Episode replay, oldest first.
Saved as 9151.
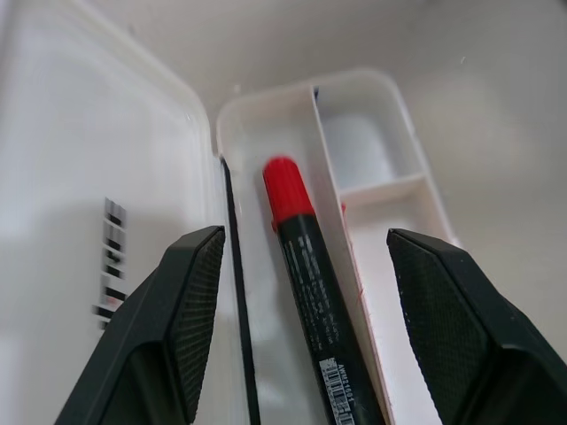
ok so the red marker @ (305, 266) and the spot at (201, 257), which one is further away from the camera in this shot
red marker @ (305, 266)
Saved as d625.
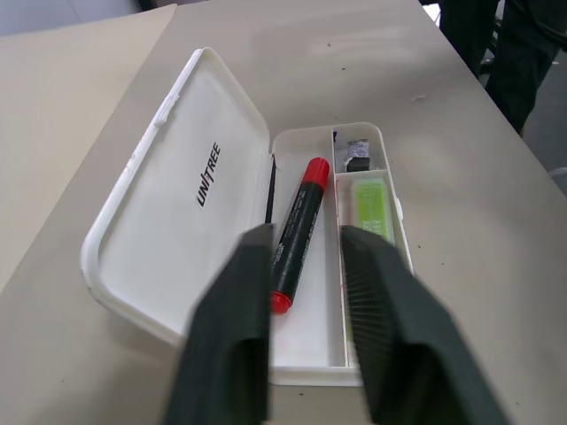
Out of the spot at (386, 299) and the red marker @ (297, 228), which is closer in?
spot at (386, 299)
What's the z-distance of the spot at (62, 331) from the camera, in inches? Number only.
8.6
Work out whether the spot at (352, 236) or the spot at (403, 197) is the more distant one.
spot at (403, 197)
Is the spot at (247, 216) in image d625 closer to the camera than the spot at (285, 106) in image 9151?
No.
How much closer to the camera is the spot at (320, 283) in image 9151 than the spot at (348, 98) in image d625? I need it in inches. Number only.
8.3
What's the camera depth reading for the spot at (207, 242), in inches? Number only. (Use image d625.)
7.6
